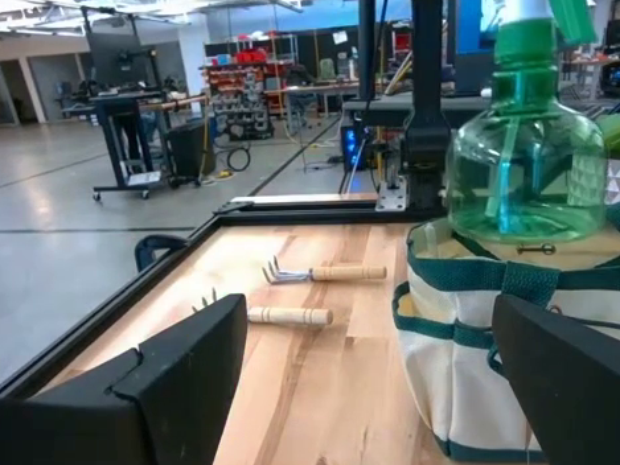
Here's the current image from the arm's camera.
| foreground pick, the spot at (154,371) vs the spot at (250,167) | the spot at (154,371) |
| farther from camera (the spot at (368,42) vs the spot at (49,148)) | the spot at (49,148) |
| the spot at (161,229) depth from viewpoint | 3.48 m |
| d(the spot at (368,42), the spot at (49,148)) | 6.07 m |
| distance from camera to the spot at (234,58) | 5.29 m |
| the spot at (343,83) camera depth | 5.18 m |
